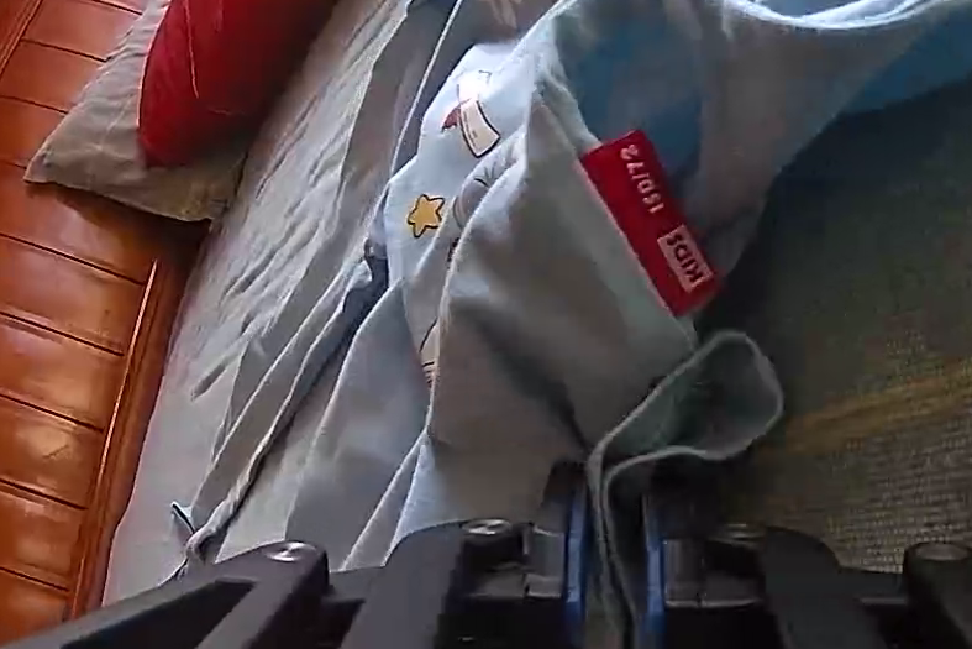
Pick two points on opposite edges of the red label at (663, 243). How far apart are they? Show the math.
Real span ~ 2.7 cm
Edges: (608, 142), (698, 308)
Apparent span = sqrt((698 - 608)**2 + (308 - 142)**2) = 189 px
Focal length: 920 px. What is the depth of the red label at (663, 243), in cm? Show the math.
Depth = focal length * real span / apparent span = 920 * 2.7 / 189 = 13.1 cm
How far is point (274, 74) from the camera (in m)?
1.043
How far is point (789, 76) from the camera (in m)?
0.123
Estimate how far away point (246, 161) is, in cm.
115.3
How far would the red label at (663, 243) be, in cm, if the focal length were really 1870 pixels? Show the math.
Depth = focal length * real span / apparent span = 1870 * 2.7 / 189 = 26.7 cm
